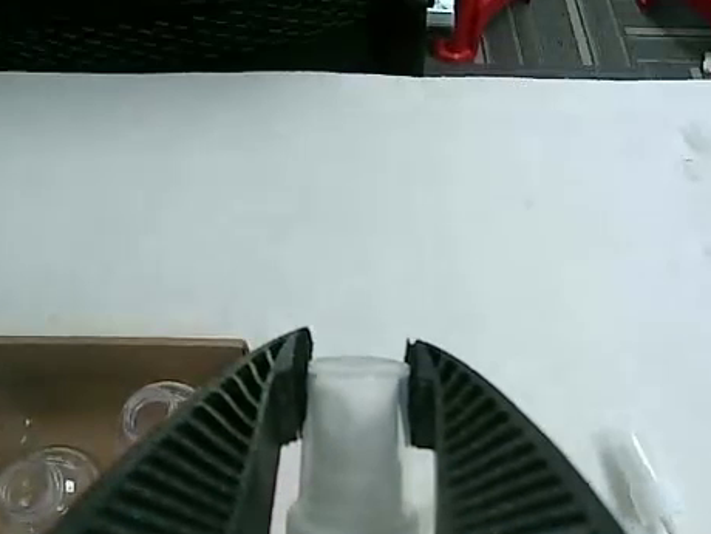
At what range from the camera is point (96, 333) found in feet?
1.31

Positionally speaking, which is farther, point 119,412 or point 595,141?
point 595,141

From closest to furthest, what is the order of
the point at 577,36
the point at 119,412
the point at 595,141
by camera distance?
the point at 119,412
the point at 595,141
the point at 577,36

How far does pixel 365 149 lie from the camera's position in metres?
0.47

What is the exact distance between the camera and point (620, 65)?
143.2cm

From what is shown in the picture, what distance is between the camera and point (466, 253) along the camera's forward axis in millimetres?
430

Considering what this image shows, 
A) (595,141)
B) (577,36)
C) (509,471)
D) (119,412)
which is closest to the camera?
(509,471)

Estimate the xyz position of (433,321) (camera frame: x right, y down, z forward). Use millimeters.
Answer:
(45, 31, 407)

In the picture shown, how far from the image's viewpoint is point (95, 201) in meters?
0.44

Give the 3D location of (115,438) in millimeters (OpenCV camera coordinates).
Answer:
(-121, 86, 357)

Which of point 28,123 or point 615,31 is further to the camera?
point 615,31

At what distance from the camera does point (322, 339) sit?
1.307 ft

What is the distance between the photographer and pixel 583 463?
373 millimetres

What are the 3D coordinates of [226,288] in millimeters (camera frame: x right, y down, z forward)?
(-76, 13, 415)

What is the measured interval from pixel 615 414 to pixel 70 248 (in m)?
0.33

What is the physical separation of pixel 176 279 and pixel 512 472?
1.133 feet

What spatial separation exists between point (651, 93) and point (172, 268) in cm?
35.3

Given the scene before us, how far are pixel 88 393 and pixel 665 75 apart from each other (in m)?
1.39

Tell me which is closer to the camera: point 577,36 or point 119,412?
point 119,412

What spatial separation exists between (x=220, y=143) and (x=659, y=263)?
0.950 feet

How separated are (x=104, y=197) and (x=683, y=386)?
1.189 ft

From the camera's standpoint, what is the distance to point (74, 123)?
467 millimetres

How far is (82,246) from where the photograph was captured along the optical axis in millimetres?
425
